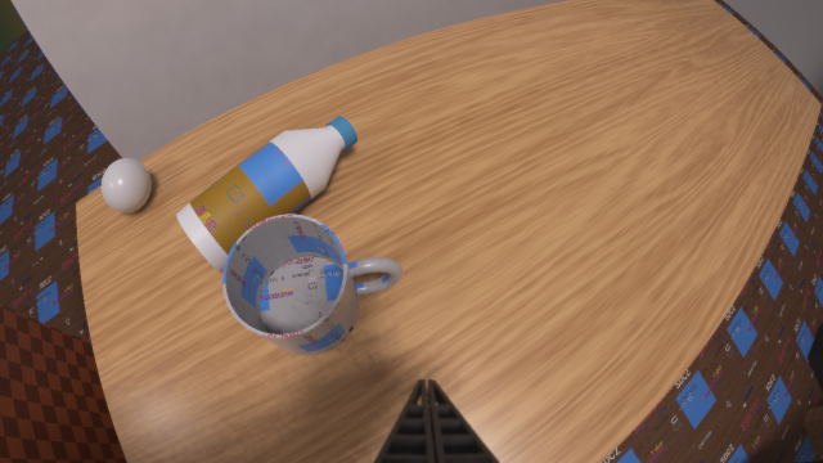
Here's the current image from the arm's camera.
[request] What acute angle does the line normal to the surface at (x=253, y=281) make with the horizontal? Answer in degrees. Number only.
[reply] 0
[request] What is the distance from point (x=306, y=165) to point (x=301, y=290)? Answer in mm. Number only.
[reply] 100
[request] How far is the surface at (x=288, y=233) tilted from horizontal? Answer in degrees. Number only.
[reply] 90
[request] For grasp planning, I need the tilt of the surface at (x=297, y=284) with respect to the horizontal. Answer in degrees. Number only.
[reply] 0
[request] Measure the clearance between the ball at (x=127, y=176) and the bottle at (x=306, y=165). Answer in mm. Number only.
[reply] 75
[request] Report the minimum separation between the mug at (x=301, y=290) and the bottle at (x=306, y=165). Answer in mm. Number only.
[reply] 20
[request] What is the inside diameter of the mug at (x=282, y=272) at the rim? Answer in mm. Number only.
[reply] 79
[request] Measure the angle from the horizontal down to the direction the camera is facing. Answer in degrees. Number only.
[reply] 63
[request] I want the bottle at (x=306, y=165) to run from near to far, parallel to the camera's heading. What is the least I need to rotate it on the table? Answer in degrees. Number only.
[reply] 42
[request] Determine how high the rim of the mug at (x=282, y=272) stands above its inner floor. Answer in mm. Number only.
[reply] 68
